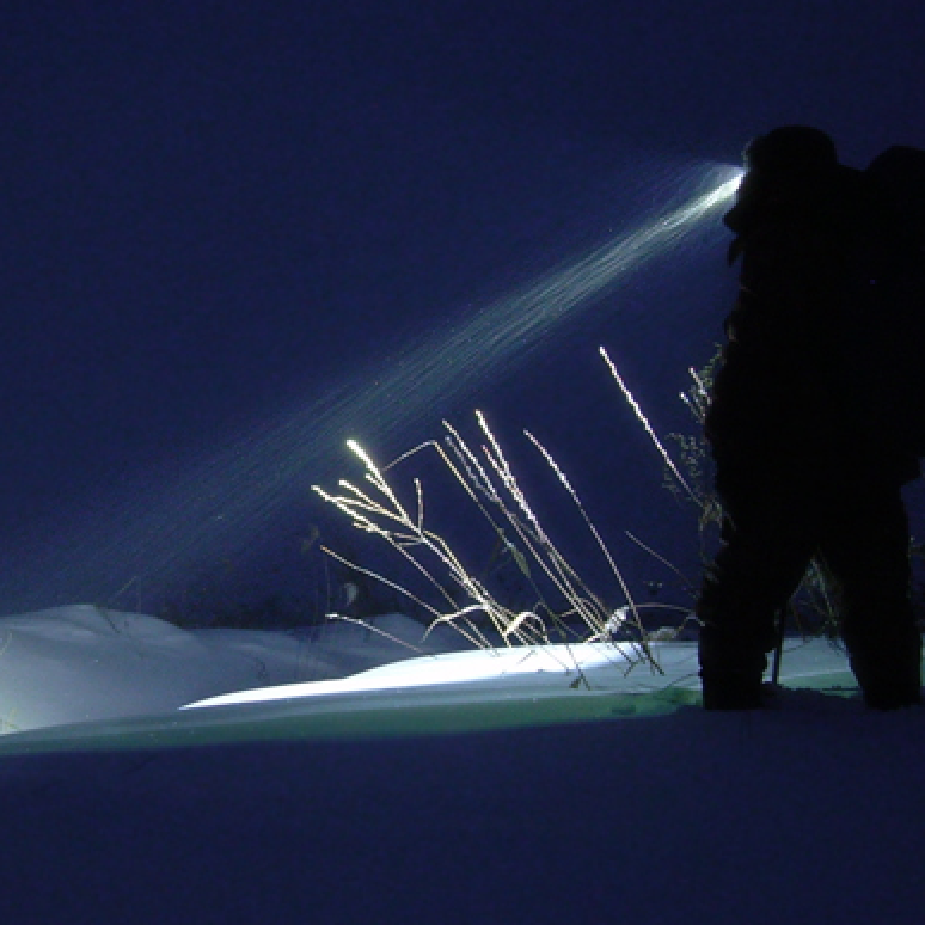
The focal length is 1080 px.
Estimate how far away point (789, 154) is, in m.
3.289
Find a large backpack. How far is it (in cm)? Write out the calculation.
Position in the image: (916, 307)
Endpoints: (911, 149), (921, 455)
Size in pixels = √((921 - 911)² + (455 - 149)²) = 306 px
Actual size ≈ 86.9 cm
Distance from the camera = focal length · actual size / size in pixels = 1080 · 86.9 / 306 = 306.7 cm
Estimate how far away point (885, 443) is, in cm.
311.8
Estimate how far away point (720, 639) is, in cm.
321.4
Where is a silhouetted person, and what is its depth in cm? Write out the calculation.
Position in the image: (801, 438)
Endpoints: (787, 127), (873, 706)
Size in pixels = √((873 - 787)² + (706 - 127)²) = 585 px
Actual size ≈ 174.1 cm
Distance from the camera = focal length · actual size / size in pixels = 1080 · 174.1 / 585 = 321.4 cm
